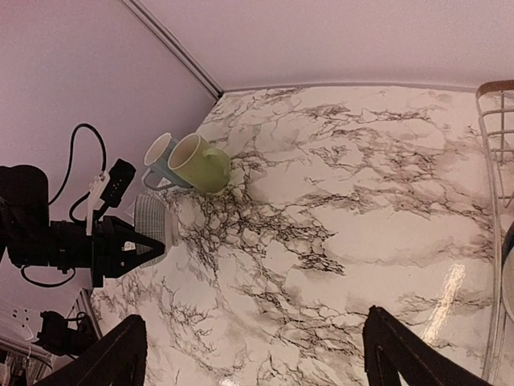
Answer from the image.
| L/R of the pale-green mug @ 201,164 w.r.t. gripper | Left |
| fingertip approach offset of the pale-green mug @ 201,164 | 382 mm |
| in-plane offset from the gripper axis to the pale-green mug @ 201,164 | Left: 83 mm and down: 77 mm |
